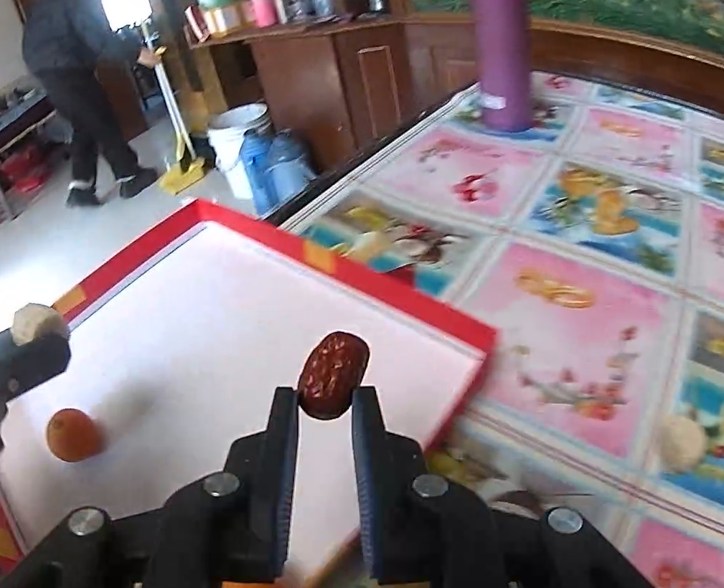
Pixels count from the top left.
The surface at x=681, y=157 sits 14.5 inches from the camera.
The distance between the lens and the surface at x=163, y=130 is 122.1 inches.
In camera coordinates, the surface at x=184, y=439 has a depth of 8.3 inches.
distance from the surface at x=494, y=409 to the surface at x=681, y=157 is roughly 14.9 inches
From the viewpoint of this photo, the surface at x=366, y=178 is 15.2 inches away.
